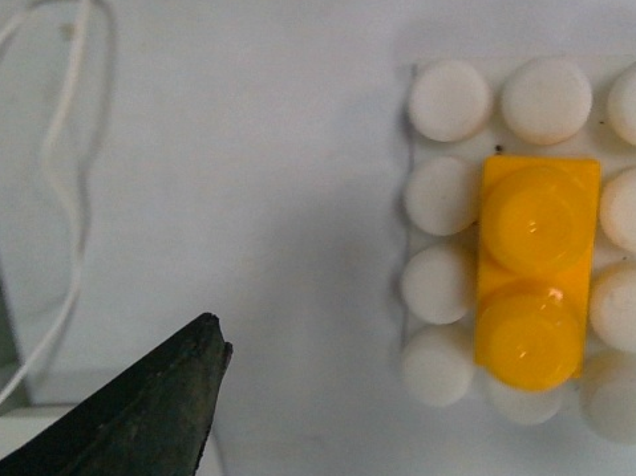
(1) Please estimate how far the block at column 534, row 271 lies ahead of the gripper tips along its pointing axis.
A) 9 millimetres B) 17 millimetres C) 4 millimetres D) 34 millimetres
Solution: D)
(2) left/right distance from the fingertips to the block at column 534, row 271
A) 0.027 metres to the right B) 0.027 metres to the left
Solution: A)
